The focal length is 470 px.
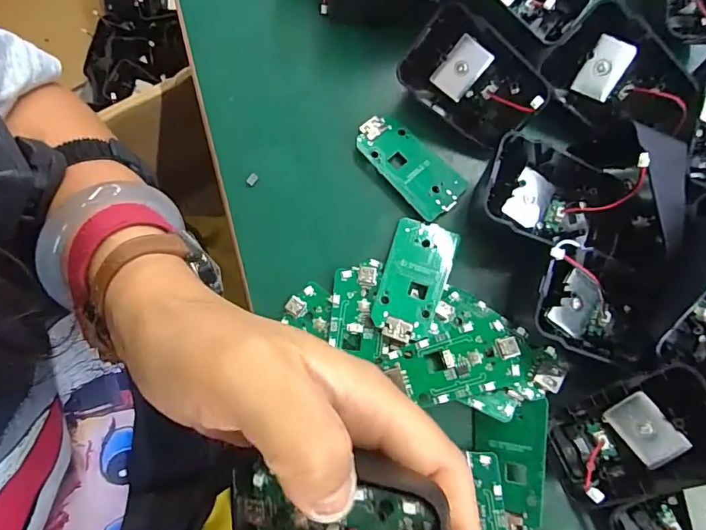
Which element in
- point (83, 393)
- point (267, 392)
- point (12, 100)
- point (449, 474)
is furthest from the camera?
point (83, 393)

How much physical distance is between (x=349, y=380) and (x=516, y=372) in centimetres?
10.2

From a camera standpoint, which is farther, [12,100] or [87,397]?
[87,397]

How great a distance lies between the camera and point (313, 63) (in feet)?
0.878

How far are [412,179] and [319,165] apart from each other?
5.1 centimetres

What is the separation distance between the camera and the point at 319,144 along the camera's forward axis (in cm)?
25.4

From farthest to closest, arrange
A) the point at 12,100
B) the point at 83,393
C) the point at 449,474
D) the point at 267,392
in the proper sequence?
the point at 83,393 > the point at 12,100 > the point at 449,474 > the point at 267,392

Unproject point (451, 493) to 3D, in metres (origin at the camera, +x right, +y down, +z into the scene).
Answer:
(0.030, 0.070, 0.144)

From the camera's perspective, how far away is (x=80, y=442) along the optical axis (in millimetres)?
249

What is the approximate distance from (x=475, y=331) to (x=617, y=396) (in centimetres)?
6.9

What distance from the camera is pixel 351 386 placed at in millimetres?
149

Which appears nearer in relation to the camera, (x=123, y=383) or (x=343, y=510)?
(x=343, y=510)

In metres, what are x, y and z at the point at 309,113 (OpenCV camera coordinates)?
(-0.024, -0.084, 0.261)

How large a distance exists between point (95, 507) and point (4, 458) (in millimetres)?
88

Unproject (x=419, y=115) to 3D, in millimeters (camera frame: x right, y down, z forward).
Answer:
(36, -82, 258)

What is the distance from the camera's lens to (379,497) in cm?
13.8

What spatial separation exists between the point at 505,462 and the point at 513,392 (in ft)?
0.107

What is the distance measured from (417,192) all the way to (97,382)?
0.681 feet

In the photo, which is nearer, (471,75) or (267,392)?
(267,392)

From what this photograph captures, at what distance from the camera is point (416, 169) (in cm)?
24.9

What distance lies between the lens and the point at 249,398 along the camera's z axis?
0.379 ft

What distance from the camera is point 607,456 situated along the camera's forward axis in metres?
0.219

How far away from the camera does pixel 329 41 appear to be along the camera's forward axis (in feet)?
0.884
